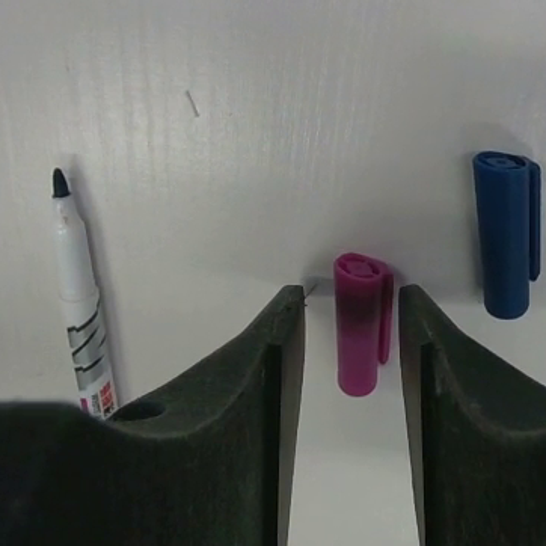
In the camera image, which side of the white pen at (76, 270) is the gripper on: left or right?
right
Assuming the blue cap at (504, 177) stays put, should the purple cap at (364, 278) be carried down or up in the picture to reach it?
up
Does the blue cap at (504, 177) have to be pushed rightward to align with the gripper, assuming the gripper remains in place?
No.
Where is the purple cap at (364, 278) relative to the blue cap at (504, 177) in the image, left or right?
left
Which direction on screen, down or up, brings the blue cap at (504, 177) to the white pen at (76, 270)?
down
